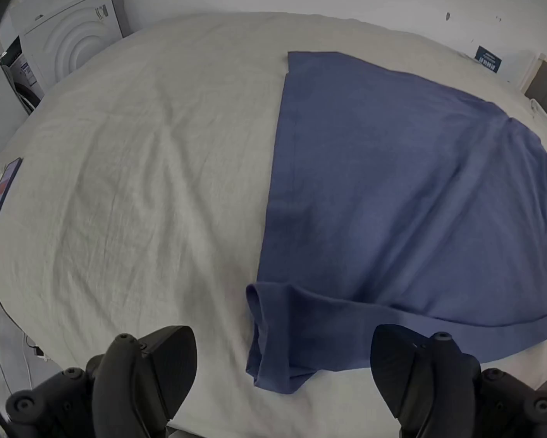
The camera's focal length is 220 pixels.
- the surface at [381, 96] depth beyond the surface at [382, 178]: 71 mm.
- camera proximity the surface at [236, 126] vs the surface at [328, 391]: The surface at [328, 391].
- the surface at [109, 323] distance from lens: 129 mm.
- the surface at [196, 170] range from camera: 194 mm.
- estimated depth of the surface at [181, 218]: 170 mm.
- Euclidean the surface at [328, 391]–the surface at [196, 170]: 208 mm.
